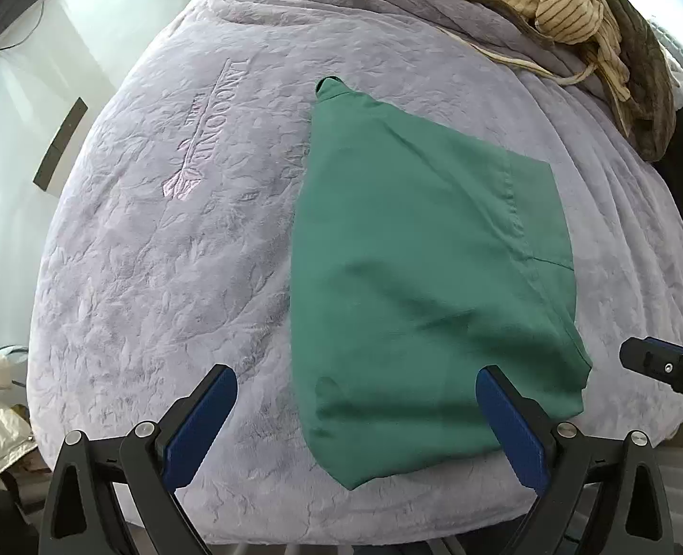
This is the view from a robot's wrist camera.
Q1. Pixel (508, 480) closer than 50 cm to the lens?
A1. yes

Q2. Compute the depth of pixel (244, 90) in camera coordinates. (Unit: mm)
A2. 332 mm

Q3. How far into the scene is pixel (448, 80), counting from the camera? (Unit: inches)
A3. 13.4 in

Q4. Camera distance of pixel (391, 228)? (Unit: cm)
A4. 22.3 cm

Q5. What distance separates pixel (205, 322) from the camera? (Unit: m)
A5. 0.251 m

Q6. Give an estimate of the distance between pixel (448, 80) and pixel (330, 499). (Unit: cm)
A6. 53.5 cm

